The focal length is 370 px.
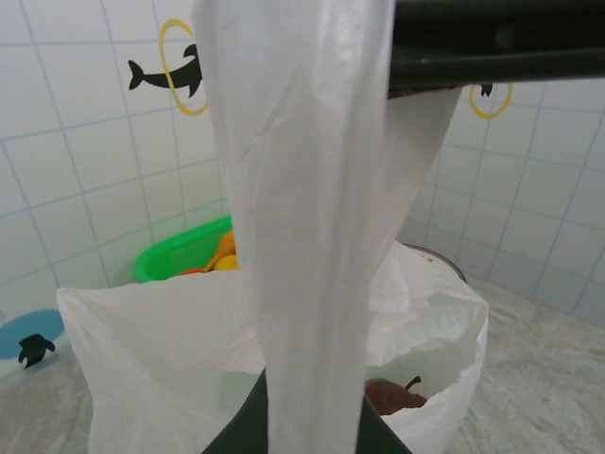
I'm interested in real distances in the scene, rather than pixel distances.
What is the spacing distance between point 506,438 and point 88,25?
658 mm

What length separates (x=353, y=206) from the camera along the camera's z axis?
0.186 feet

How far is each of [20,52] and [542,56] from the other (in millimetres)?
508

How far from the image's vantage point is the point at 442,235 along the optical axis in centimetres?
74.8

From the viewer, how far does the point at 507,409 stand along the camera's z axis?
0.419 metres

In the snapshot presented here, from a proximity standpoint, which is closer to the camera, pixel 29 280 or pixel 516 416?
pixel 516 416

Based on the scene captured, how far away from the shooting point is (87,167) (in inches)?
18.78

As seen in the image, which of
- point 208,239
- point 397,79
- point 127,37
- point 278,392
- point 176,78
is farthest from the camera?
point 208,239

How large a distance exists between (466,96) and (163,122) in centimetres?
49.7

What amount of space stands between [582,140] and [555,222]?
135mm

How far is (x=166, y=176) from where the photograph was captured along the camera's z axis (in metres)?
0.564

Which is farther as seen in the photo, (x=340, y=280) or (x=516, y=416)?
(x=516, y=416)

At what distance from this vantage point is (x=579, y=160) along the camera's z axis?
1.809ft

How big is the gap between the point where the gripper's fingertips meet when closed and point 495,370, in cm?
46.9

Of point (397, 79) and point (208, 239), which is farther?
point (208, 239)

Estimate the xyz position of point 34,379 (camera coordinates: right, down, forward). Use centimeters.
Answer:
(-33.1, 18.7, 45.4)

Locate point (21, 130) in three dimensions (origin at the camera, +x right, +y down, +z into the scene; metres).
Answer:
(-0.316, -0.111, 0.413)

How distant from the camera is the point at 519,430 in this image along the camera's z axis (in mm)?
396

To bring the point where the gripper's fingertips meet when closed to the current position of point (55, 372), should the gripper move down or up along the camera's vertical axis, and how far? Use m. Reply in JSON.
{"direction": "down", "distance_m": 0.148}

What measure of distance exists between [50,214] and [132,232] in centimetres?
11.3

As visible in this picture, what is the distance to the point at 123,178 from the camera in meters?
0.516

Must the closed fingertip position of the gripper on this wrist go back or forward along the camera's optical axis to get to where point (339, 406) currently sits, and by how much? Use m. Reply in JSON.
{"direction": "back", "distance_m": 0.032}

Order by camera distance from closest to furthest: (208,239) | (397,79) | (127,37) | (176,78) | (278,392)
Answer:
(397,79)
(278,392)
(127,37)
(176,78)
(208,239)

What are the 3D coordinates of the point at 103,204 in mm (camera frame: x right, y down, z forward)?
(-272, -33, 507)

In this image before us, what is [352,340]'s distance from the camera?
6.3 cm

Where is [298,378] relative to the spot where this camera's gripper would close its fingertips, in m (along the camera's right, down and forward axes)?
(-0.002, -0.007, -0.032)
